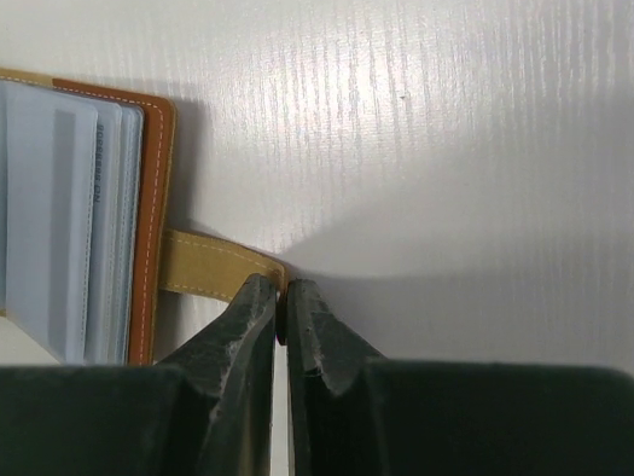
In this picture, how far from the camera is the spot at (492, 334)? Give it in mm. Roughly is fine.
137 millimetres.
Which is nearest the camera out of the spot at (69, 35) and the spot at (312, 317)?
The spot at (312, 317).
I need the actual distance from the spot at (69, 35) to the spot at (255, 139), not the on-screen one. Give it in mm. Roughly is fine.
82 millimetres.
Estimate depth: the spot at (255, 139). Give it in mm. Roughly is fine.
148 millimetres.
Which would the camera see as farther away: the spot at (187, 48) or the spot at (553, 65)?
The spot at (187, 48).
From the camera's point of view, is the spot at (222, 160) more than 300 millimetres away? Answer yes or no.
No.
